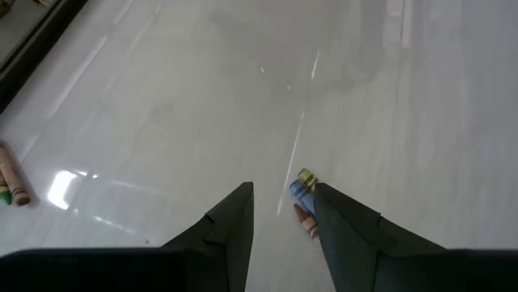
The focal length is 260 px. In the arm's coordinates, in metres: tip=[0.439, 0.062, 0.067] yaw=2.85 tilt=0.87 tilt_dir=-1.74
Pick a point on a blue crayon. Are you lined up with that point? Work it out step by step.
Blue crayon: pixel (302, 191)
Going straight down, the gripper lands at: (292, 229)
Error right in the picture ≈ 0.008 m
Error up in the picture ≈ 0.023 m
Picture right, in the arm's axes = (cos(yaw), sin(yaw)) = (cos(2.85), sin(2.85)) = (-0.958, 0.287)
Picture up, in the arm's axes = (-sin(yaw), cos(yaw)) = (-0.287, -0.958)
Move = error right × picture right + error up × picture up = 0.008 × (-0.958, 0.287) + 0.023 × (-0.287, -0.958) = (-0.014, -0.020) m
Goal = tip + move = (0.439, 0.062) + (-0.014, -0.020) = (0.425, 0.042) m
Length of the move = √((-0.014)² + (-0.020)²) = 0.024 m
Lined up (within 0.02 m)? 0.024 ≥ 0.02, so no
